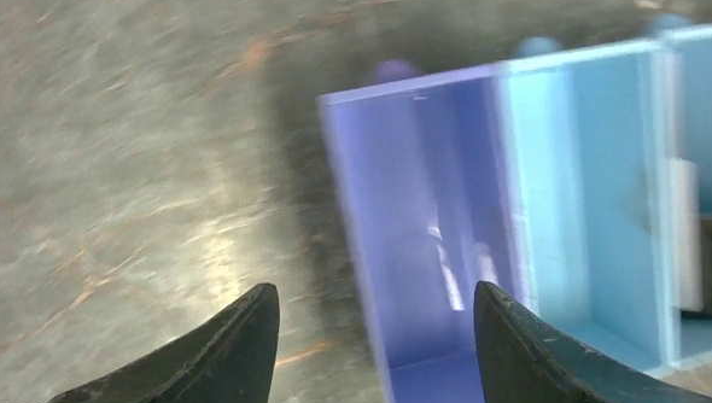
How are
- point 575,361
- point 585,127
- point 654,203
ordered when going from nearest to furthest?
point 575,361 → point 654,203 → point 585,127

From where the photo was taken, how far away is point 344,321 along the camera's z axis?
1.008ft

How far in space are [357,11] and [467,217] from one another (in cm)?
13.0

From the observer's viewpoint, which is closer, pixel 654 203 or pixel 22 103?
pixel 654 203

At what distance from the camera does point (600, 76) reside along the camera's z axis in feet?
0.890

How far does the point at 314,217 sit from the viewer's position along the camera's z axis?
0.973 ft

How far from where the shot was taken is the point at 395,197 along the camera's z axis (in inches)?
11.83

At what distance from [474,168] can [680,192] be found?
0.111 m

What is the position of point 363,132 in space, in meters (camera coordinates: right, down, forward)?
(0.005, -0.038, 0.293)

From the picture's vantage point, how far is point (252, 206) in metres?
0.292

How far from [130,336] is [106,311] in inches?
0.73

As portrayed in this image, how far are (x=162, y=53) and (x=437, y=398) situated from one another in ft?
0.749

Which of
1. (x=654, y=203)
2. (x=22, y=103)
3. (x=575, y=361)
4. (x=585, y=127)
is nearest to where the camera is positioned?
(x=575, y=361)

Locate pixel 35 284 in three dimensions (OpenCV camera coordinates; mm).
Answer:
(-170, 44, 282)

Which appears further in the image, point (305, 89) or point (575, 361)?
point (305, 89)

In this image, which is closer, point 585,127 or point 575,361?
point 575,361

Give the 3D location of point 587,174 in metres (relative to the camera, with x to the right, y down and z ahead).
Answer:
(0.134, -0.016, 0.297)

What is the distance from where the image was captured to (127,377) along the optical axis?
8.3cm

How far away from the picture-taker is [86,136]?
0.906ft

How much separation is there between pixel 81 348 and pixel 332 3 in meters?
0.232

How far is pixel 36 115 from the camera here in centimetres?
27.2

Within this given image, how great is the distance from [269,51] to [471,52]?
11.1 cm

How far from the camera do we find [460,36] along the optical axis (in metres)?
0.294
